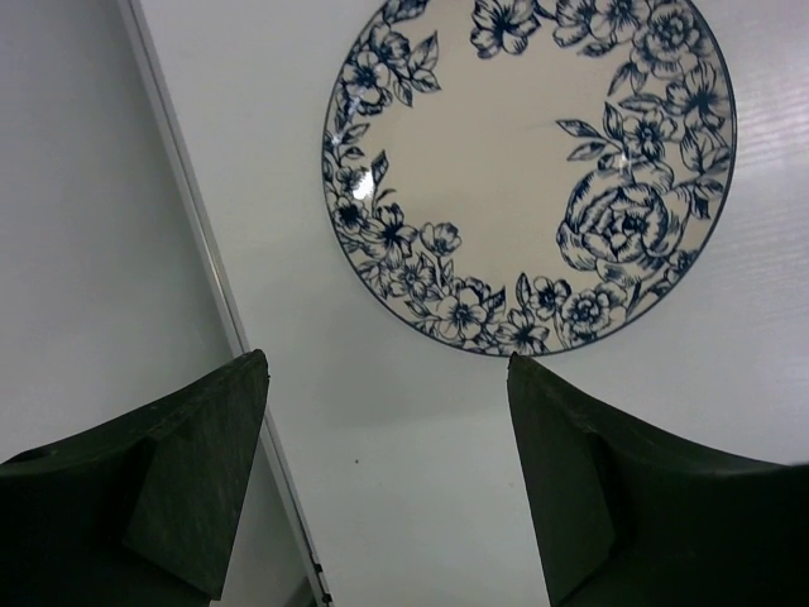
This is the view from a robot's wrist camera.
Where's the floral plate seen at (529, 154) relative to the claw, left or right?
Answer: right
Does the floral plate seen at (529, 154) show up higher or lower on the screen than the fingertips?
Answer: higher
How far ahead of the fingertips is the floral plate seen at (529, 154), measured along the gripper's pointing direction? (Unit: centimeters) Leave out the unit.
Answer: 16.0
